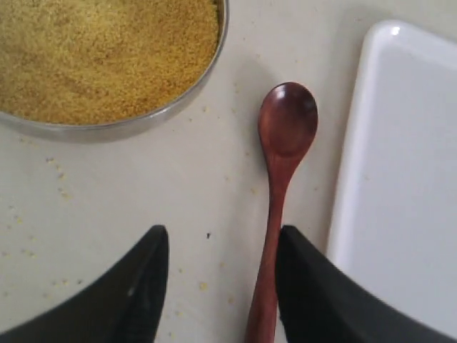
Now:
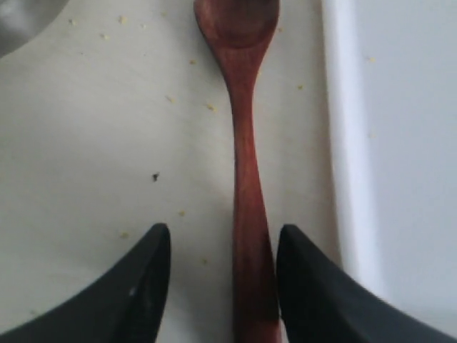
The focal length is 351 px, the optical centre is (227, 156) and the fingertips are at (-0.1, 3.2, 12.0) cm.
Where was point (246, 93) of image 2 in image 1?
[282, 191]
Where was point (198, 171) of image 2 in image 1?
[237, 236]
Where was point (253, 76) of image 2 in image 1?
[288, 179]
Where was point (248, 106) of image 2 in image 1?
[282, 201]
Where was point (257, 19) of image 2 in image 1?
[299, 139]
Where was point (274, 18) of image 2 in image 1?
[310, 140]
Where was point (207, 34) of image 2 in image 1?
[263, 139]
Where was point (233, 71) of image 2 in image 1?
[275, 173]
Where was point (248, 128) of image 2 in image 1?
[279, 218]
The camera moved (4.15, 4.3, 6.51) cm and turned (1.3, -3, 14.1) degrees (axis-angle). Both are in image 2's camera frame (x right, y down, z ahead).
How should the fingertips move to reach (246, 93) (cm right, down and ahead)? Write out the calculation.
Same point in image 1: (282, 191)
Lens distortion: small
Corrected for the turn = (282, 191) rotated by (-1.3, 3, -14.1) degrees = (309, 182)
Shift in y = 182 - 93 = 89 px
Pixels from centre = 182 - 156 = 26 px
Depth = (focal length × move down - pixels from centre × move ahead) / shift = (351 × 4.3 - 26 × 6.51) / 89 = (1509.3 - 169.26) / 89 = 1340.04 / 89 = 15.1 cm
Right of the camera = (x - centre x) × depth / focal length = (246 - 227) × 15.1 / 351 = 0.8 cm
Down from the camera = (y - centre y) × depth / focal length = (93 - 156) × 15.1 / 351 = -2.7 cm
From the fingertips = (right, down, depth) - fingertips = (0.8, -2.7, 15.1) - (-0.1, 3.2, 12.0) = (0.9, -5.9, 3.1) cm
Would the fingertips close on that exact spot? no
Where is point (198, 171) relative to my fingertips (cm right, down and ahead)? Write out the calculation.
Same point in image 1: (237, 236)
Lens distortion: small
Corrected for the turn = (237, 236) rotated by (-1.3, 3, -14.1) degrees = (276, 238)
Shift in x = 276 - 198 = 78 px
Pixels from centre = 276 - 227 = 49 px
Depth = (focal length × move right - pixels from centre × move ahead) / shift = (351 × 4.15 - 49 × 6.51) / 78 = (1456.65 - 318.99) / 78 = 1137.66 / 78 = 14.6 cm
Right of the camera = (x - centre x) × depth / focal length = (198 - 227) × 14.6 / 351 = -1.2 cm
Down from the camera = (y - centre y) × depth / focal length = (171 - 156) × 14.6 / 351 = 0.6 cm
From the fingertips = (right, down, depth) - fingertips = (-1.2, 0.6, 14.6) - (-0.1, 3.2, 12.0) = (-1.1, -2.6, 2.6) cm
Would the fingertips close on that exact spot? no
